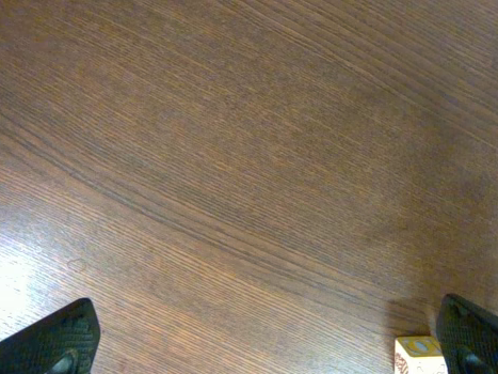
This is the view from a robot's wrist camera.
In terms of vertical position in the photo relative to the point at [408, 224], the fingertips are further down.
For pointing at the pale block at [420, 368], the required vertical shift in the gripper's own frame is down.
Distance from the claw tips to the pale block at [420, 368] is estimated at 20.2 centimeters.
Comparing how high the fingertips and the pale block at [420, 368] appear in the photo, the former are higher.
